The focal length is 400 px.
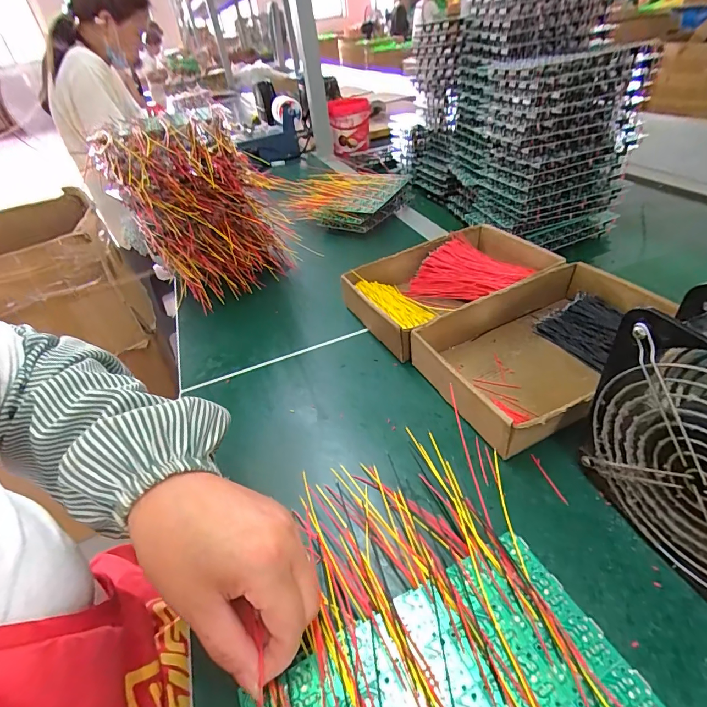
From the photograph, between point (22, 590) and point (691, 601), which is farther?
point (691, 601)

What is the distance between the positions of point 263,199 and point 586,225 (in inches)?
19.11

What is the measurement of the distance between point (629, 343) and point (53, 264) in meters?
0.97

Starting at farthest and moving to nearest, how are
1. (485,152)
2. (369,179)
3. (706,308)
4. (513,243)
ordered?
(369,179)
(485,152)
(513,243)
(706,308)

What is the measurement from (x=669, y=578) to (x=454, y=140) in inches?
26.76

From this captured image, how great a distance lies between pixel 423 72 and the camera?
72.4cm

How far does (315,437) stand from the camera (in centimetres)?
38.2

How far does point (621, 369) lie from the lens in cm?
24.7

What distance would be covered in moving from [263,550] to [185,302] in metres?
0.45

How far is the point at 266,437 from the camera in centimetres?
38.7

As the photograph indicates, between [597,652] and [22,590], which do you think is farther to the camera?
[597,652]

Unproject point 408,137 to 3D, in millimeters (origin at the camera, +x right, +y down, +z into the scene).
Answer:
(116, -454, 850)

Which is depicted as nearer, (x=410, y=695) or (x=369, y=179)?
(x=410, y=695)

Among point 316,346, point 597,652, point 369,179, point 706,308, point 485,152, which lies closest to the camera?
point 597,652

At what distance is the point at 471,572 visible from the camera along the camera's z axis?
0.805 ft

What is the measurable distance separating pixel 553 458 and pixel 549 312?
0.656 feet

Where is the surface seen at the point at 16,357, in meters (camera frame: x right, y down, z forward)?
(-0.246, 0.003, 0.296)

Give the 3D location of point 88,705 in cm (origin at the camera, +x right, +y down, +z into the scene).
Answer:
(-12.1, 16.1, 18.4)

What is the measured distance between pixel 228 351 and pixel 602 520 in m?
0.41

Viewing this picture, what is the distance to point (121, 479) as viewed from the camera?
217 mm

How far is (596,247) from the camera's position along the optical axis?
63.9cm

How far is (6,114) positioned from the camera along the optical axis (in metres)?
1.74

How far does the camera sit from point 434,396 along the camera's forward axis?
393 millimetres
